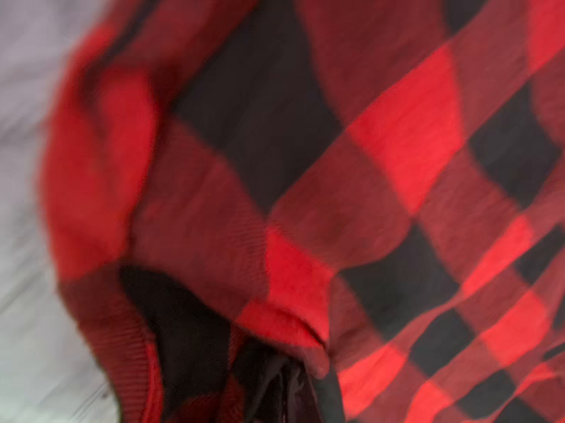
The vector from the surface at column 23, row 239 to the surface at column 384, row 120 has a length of 10 centimetres.
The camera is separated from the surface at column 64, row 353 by 6 centimetres.
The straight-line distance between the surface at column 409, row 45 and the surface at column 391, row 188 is 4 centimetres.
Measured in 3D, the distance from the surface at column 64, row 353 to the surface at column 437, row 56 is 13 centimetres.
